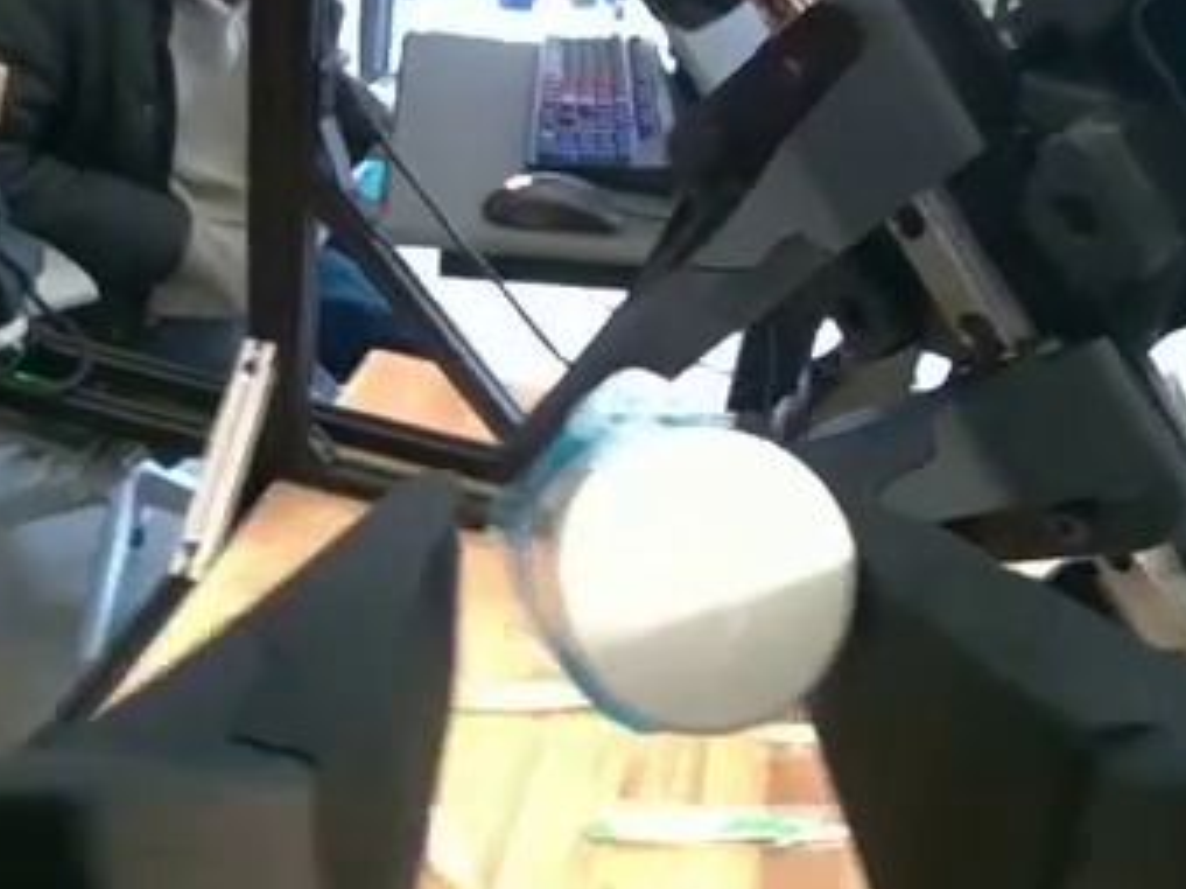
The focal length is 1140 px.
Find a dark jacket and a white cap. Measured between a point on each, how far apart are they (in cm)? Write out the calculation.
Dark jacket: at (103, 75), depth ≈ 129.7 cm
White cap: at (697, 575), depth ≈ 7.9 cm
Gap in the image plane ≈ 57.6 cm
Depth gap = 129.7 - 7.9 = 121.8 cm
Distance = √(gap in the image plane² + depth gap²) = √(57.6² + 121.8²) = 134.7 cm
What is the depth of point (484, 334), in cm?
100.1
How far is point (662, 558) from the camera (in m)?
0.079
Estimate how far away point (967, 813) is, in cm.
7.0
